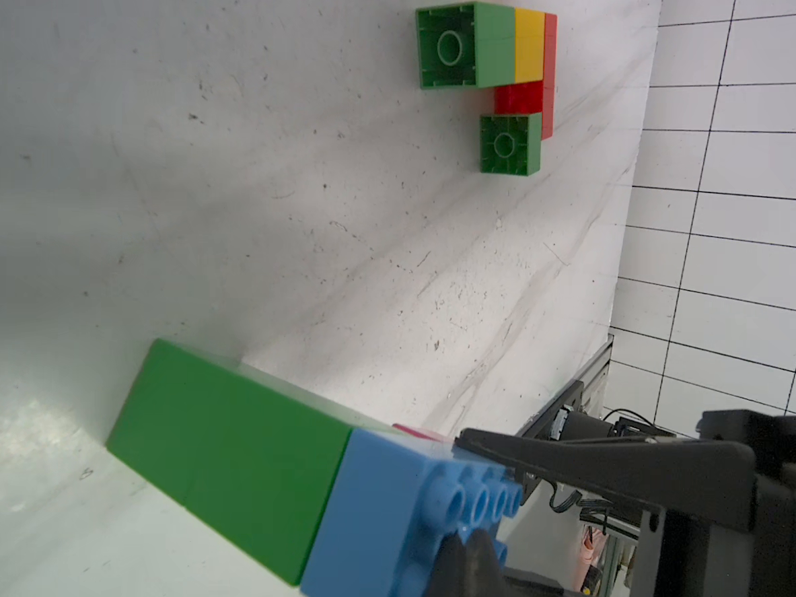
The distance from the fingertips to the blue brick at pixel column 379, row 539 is 1.7cm.
